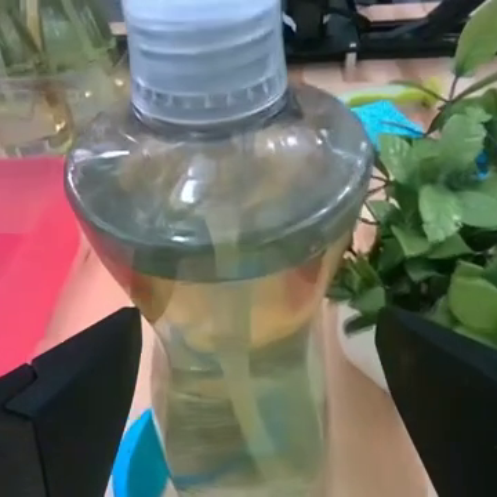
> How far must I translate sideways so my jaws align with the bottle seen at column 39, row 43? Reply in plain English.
Looks like 6.8 inches to the left.
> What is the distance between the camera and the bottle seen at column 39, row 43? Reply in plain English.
The camera is 15.4 inches from the bottle seen at column 39, row 43.
